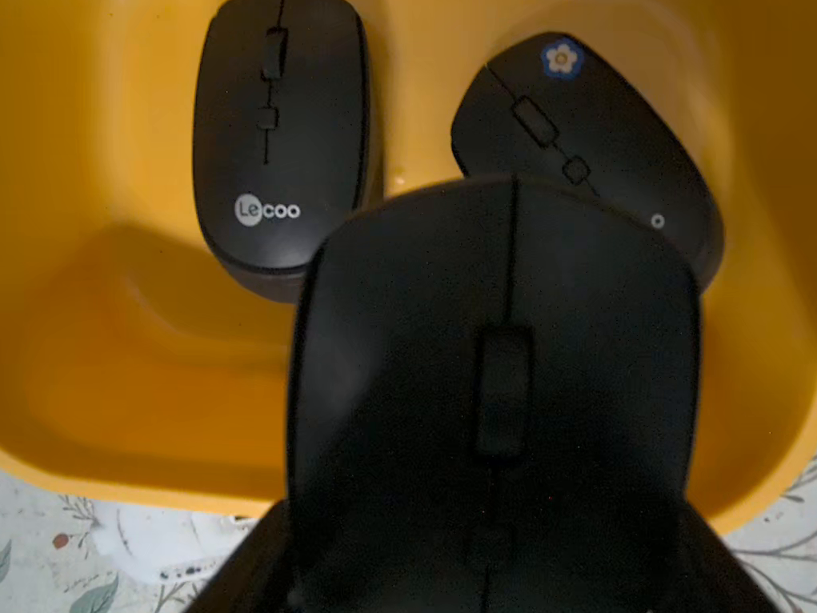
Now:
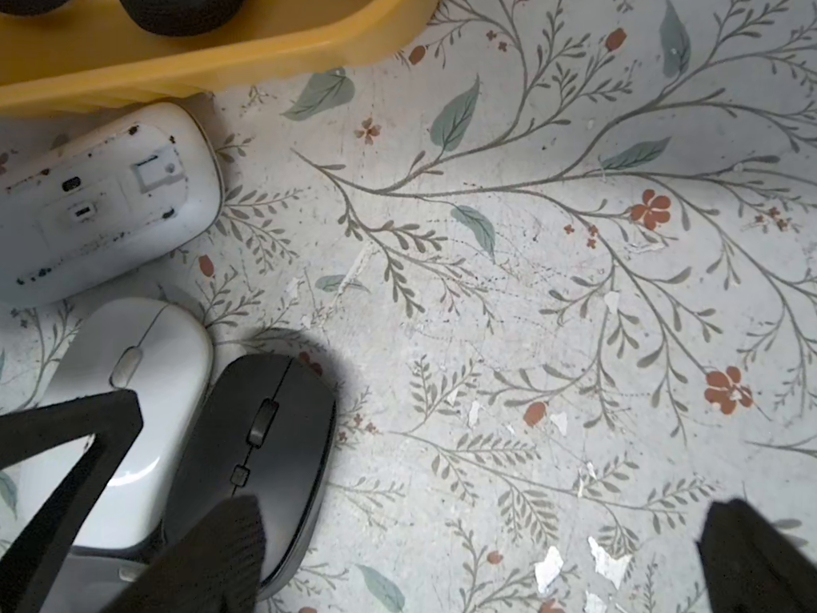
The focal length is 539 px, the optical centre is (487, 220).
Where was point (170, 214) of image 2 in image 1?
hidden
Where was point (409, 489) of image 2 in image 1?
out of view
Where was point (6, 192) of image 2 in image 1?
hidden
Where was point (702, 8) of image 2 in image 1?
out of view
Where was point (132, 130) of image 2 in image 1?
hidden
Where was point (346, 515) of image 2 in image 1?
out of view
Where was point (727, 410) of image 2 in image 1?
out of view
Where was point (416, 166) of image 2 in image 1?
hidden
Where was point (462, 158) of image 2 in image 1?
hidden
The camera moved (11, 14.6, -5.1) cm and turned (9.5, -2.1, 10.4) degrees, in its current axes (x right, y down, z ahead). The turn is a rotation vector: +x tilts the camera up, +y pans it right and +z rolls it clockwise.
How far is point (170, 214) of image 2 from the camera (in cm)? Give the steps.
In image 1: hidden, so can't triangulate
Estimated depth ≈ 22.3 cm
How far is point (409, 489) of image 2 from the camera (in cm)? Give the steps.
In image 1: out of view, so can't triangulate
Estimated depth ≈ 23.7 cm
